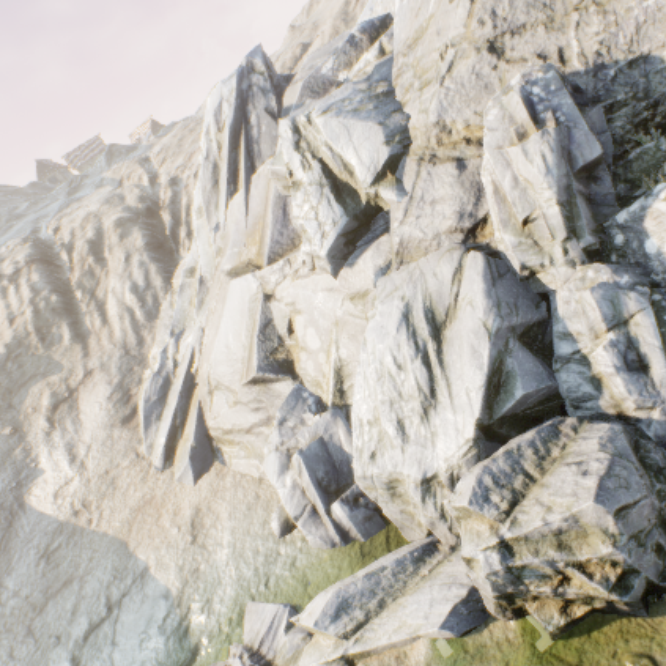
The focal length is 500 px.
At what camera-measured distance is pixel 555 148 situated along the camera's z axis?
9.45m

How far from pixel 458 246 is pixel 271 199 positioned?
360 inches

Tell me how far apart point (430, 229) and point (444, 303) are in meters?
2.17

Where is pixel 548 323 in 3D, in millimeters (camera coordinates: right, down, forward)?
(4772, -193, 10610)

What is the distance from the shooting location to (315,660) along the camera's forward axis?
10580 mm

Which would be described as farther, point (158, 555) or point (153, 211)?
point (153, 211)

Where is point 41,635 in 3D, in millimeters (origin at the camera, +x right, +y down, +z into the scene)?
(-9755, 10335, 17759)

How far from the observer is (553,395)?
10006 millimetres

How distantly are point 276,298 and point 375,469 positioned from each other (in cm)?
832

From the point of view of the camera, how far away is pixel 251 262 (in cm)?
2005

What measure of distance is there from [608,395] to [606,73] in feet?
22.1

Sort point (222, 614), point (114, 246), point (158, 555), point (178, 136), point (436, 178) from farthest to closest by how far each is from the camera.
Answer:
point (178, 136) → point (114, 246) → point (158, 555) → point (222, 614) → point (436, 178)

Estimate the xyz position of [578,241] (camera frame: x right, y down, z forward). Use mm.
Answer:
(4891, -1794, 9600)

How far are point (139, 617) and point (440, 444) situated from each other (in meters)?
12.0

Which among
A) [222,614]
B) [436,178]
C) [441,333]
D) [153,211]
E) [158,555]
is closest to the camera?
[441,333]

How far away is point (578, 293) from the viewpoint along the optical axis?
9466mm

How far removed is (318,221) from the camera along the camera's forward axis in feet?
51.3

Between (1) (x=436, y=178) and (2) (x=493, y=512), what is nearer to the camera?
(2) (x=493, y=512)

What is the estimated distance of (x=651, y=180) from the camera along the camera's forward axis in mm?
9181

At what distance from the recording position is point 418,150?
45.1 ft

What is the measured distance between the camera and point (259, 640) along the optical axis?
41.0 feet

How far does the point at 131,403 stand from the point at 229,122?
44.1ft

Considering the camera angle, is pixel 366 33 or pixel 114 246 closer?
pixel 366 33
